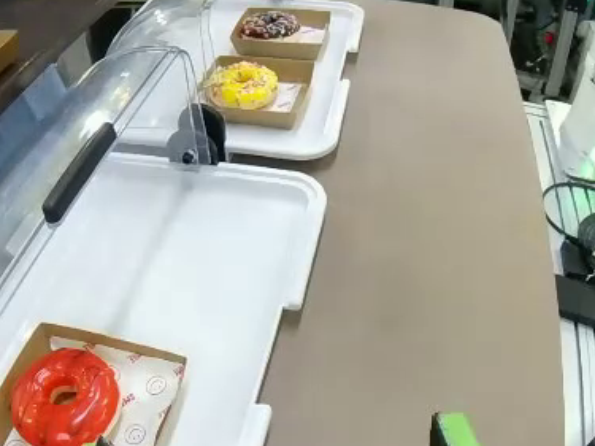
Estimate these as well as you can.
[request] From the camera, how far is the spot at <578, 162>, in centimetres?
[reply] Around 92.3 cm.
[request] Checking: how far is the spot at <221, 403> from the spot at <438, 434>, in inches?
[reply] Roughly 13.2 in.
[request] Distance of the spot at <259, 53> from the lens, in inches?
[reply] 33.3 in, roughly.
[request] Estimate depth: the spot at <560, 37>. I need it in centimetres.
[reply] I'd estimate 228.0 cm.
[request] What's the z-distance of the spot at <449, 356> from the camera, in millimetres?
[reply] I'd estimate 492 mm.
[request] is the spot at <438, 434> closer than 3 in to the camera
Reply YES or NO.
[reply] NO
